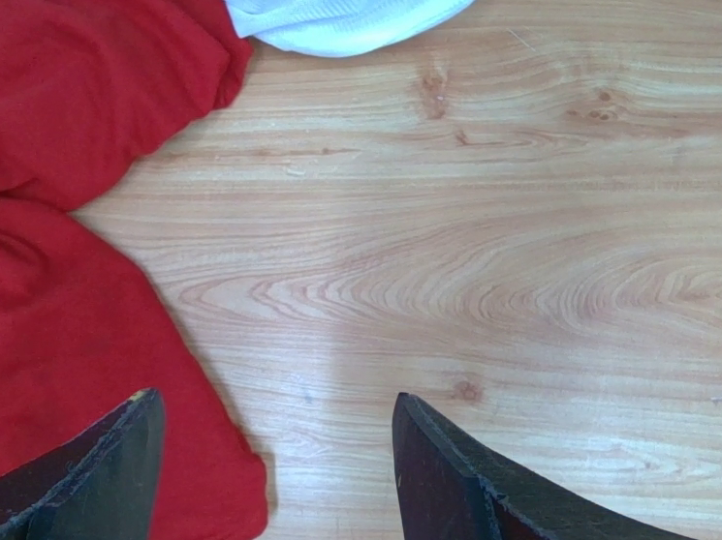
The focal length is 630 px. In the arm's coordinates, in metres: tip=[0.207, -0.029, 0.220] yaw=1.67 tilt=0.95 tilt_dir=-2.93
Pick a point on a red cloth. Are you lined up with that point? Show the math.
Red cloth: at (4, 84)
Where the gripper would land if lowered vertically: (342, 388)
Gap right in the picture ≈ -0.189 m
Gap up in the picture ≈ 0.172 m
Picture right, in the arm's axes = (cos(yaw), sin(yaw)) = (cos(1.67), sin(1.67)) = (-0.099, 0.995)
Picture up, in the arm's axes = (-sin(yaw), cos(yaw)) = (-0.995, -0.099)
Move = gap right × picture right + gap up × picture up = -0.189 × (-0.099, 0.995) + 0.172 × (-0.995, -0.099) = (-0.152, -0.205) m
Target = tip + move = (0.207, -0.029) + (-0.152, -0.205) = (0.055, -0.234) m
Distance to move = √((-0.152)² + (-0.205)²) = 0.255 m
Lined up (within 0.02 m)? 0.255 ≥ 0.02, so no
